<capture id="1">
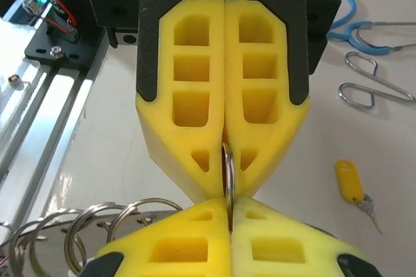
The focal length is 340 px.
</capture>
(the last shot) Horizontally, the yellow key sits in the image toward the right.
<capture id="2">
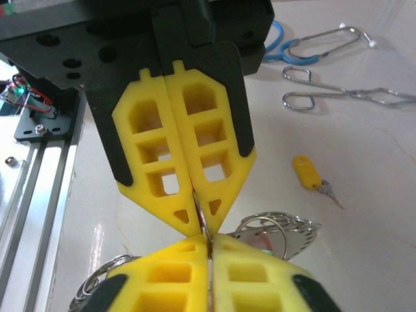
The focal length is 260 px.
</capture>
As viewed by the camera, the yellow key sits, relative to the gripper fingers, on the right.
